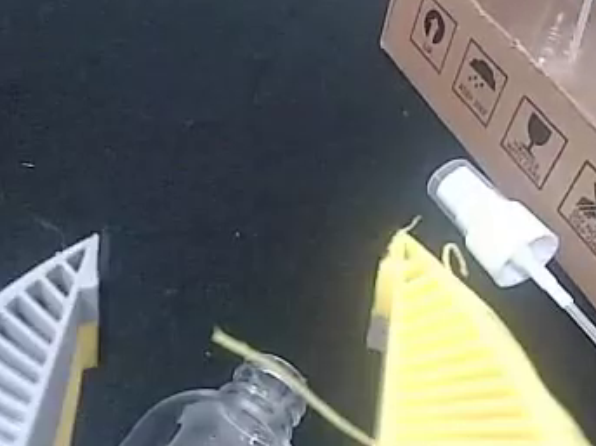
[request] I wonder if point (492, 249) is further away from the camera than point (449, 28). Reply YES or NO.
[reply] NO
[request] I wonder if the cardboard box at (529, 136) is further away from the camera than point (245, 39). Reply YES or NO.
[reply] NO
[request] I wonder if point (153, 283) is further away from the camera than point (172, 94). Reply YES or NO.
[reply] NO
[request] Quick check: how far is point (172, 94) from the cardboard box at (529, 136)? A rough figure will do.
[reply] about 6 in
[request] the depth at point (218, 323)? A rough figure will do.
[reply] about 10 in
[request] Judging from the image, how far is point (492, 249) from point (195, 302)? A rough figure will do.
[reply] about 4 in
